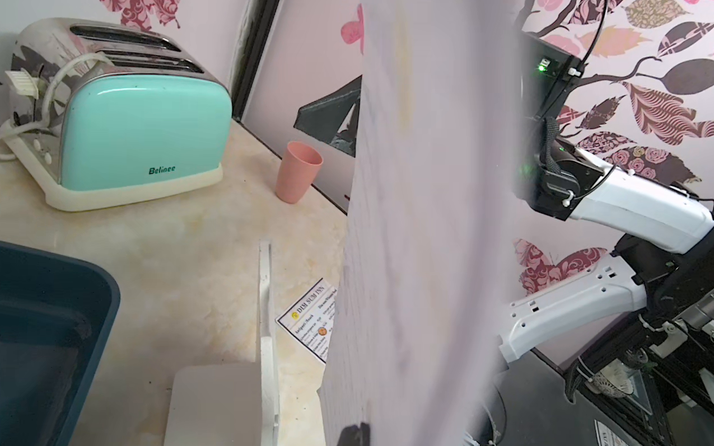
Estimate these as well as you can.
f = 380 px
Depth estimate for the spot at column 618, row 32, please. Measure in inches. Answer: 24.9 in.
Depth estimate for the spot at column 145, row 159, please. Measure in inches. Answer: 22.2 in.
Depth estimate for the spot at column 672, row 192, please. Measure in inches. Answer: 15.6 in.
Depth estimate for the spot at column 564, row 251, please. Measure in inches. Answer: 30.1 in.
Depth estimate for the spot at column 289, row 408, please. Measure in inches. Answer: 18.5 in.
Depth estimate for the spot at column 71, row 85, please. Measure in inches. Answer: 18.1 in.
